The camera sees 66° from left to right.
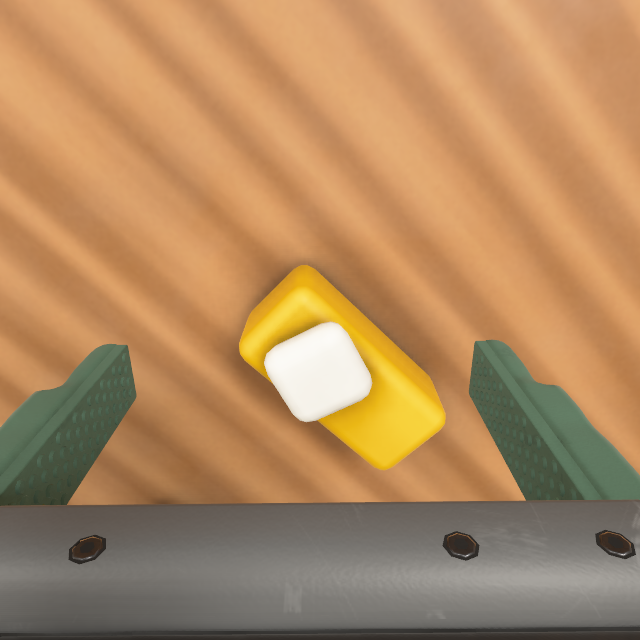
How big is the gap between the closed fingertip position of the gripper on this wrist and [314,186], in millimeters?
172

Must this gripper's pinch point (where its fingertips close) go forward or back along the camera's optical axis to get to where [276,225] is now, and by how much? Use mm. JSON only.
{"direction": "forward", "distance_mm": 151}

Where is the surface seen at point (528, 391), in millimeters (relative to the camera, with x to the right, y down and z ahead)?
(54, 18, 127)

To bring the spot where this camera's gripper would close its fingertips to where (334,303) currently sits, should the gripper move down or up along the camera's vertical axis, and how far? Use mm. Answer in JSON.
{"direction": "up", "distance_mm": 26}

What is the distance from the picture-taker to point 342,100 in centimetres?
28.6

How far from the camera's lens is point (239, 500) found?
399 millimetres

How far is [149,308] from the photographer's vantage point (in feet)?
1.10

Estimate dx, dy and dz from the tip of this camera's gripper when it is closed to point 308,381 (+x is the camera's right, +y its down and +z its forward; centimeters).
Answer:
(0.0, 1.7, 10.1)

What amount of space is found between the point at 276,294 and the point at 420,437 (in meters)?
0.12

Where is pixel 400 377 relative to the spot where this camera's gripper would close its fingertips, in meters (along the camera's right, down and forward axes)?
(0.054, 0.018, 0.129)

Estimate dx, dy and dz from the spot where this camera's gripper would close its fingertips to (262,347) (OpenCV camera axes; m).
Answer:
(-0.027, -0.001, 0.117)

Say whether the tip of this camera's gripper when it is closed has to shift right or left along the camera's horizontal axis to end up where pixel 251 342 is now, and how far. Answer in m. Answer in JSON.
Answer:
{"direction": "left", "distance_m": 0.033}

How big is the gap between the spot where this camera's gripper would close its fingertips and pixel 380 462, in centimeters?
17.1

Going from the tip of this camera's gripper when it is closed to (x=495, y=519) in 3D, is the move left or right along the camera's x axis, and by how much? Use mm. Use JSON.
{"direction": "right", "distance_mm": 31}

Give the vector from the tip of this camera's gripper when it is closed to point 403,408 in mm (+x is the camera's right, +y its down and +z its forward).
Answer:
(56, 37, 133)

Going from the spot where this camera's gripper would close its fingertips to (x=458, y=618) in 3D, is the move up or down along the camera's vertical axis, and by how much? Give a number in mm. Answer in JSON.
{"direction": "down", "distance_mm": 18}

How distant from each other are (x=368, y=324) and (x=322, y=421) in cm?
6.8

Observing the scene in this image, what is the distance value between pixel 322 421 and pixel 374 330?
0.218 feet

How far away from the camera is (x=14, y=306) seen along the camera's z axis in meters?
0.34

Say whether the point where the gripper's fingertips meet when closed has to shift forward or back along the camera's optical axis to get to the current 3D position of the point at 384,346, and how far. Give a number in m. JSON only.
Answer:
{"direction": "forward", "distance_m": 0.144}
